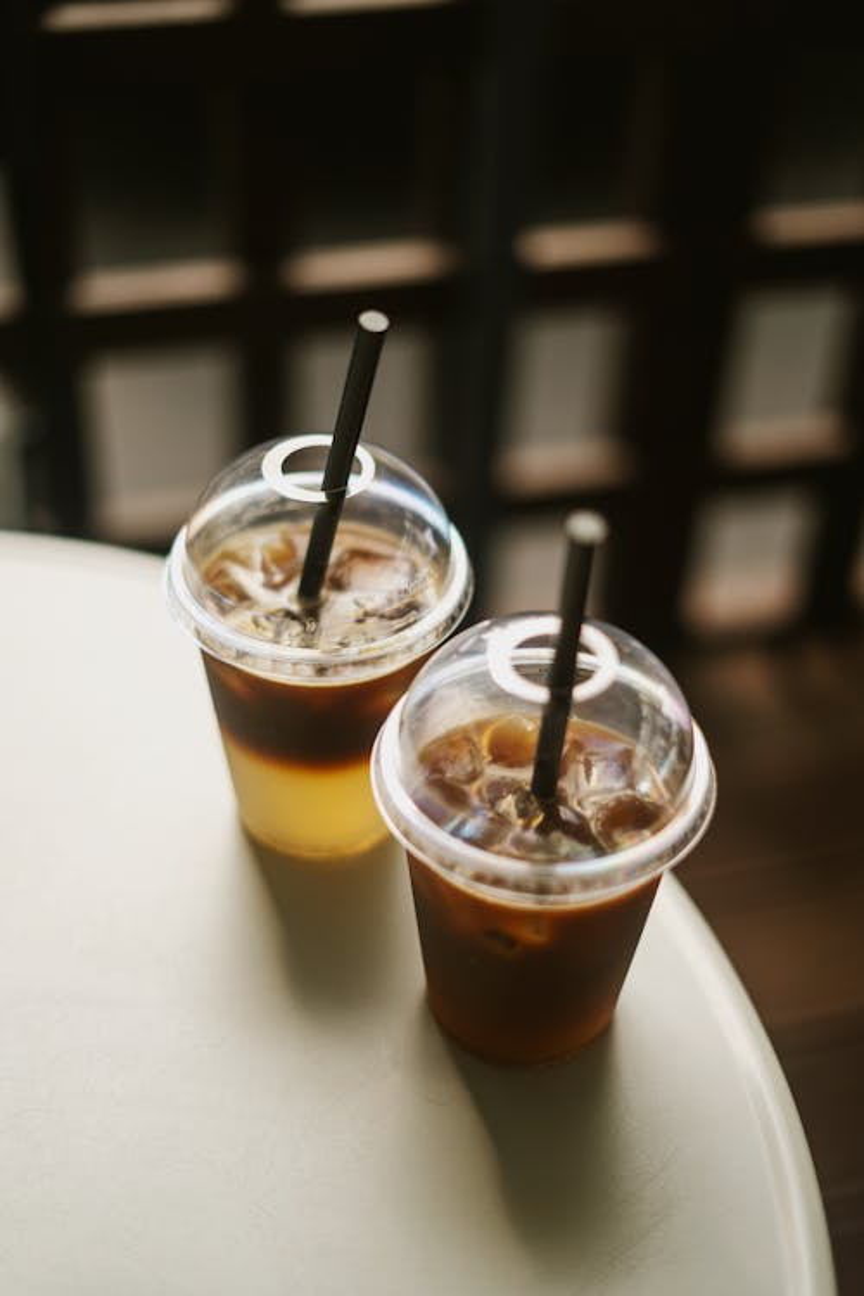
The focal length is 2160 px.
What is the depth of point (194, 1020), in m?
0.664
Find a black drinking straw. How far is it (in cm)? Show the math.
Pixel: (343, 453)
Edge pixels: (304, 605), (377, 311)
Span in pixels = sqrt((377 - 304)^2 + (605 - 311)^2) = 303 px
Actual span ≈ 9.0 cm
Distance from the camera = focal length * actual span / span in pixels = 2160 * 9.0 / 303 = 64.2 cm
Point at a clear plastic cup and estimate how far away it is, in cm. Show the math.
Pixel: (524, 854)
Edge pixels: (514, 1061), (555, 619)
Span in pixels = sqrt((555 - 514)^2 + (1061 - 619)^2) = 444 px
Actual span ≈ 12.9 cm
Distance from the camera = focal length * actual span / span in pixels = 2160 * 12.9 / 444 = 62.8 cm
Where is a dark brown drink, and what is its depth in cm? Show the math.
Pixel: (317, 633)
Edge pixels: (296, 851), (379, 317)
Span in pixels = sqrt((379 - 296)^2 + (851 - 317)^2) = 540 px
Actual span ≈ 17.2 cm
Distance from the camera = focal length * actual span / span in pixels = 2160 * 17.2 / 540 = 68.8 cm
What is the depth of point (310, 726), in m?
0.675
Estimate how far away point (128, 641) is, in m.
0.812
